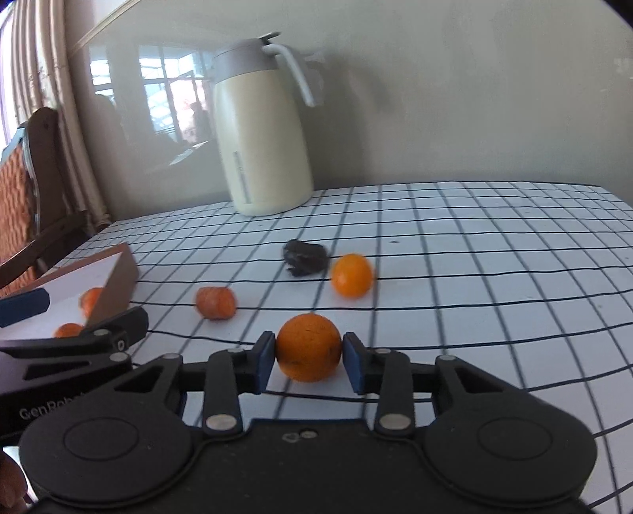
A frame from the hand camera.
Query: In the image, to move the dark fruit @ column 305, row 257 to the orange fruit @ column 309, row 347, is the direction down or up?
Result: Down.
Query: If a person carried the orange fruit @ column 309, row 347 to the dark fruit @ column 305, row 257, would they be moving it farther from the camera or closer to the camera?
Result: Farther.
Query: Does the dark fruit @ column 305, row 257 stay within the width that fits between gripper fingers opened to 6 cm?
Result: Yes.
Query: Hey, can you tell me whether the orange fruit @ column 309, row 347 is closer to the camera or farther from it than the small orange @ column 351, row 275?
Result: Closer.
